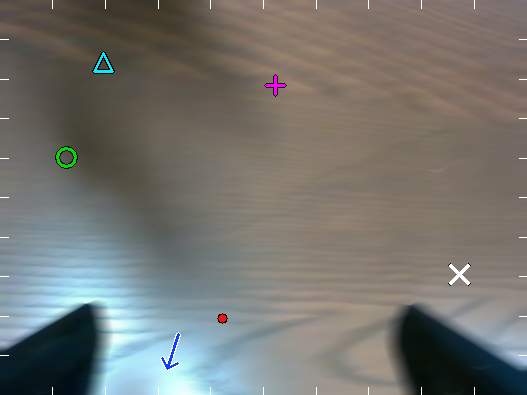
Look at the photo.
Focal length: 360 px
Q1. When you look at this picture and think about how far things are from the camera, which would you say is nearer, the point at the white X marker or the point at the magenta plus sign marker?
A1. point at the magenta plus sign marker

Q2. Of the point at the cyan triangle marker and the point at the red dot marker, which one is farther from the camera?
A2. point at the red dot marker

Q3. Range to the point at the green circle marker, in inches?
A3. 8.7

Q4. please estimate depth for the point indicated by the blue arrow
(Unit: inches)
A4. 9.9

